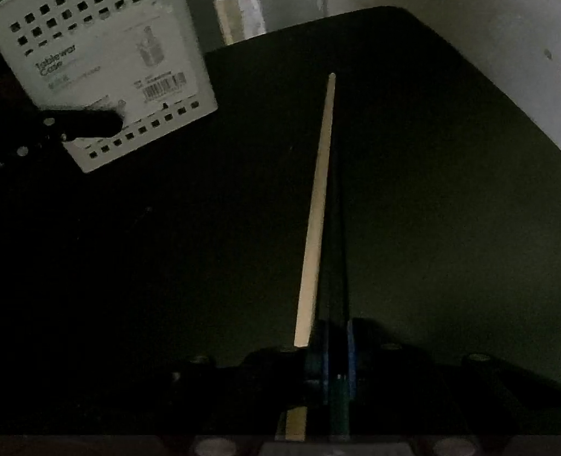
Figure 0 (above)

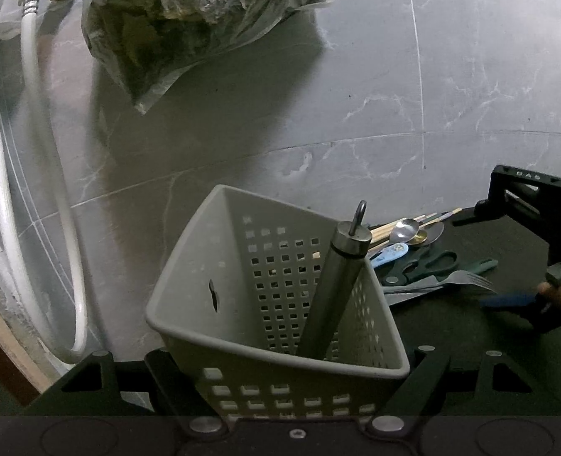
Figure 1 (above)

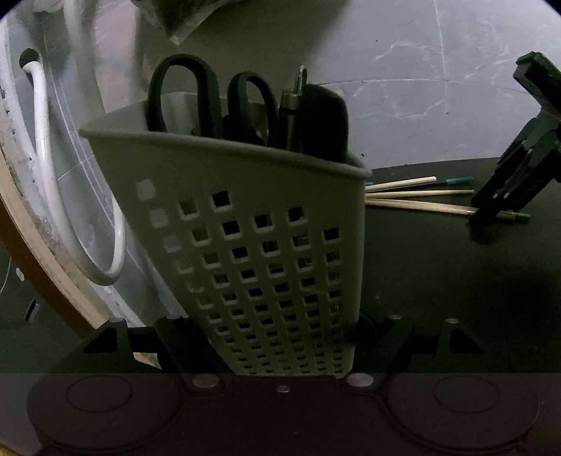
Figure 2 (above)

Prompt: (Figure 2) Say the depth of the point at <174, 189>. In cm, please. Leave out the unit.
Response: 6.7

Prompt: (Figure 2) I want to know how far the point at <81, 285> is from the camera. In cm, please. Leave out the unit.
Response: 32.9

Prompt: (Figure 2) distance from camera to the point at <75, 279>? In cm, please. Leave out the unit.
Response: 31.8

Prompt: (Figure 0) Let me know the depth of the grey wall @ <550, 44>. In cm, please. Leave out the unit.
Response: 18.7

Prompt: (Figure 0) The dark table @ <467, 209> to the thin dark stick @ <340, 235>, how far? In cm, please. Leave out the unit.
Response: 7.0

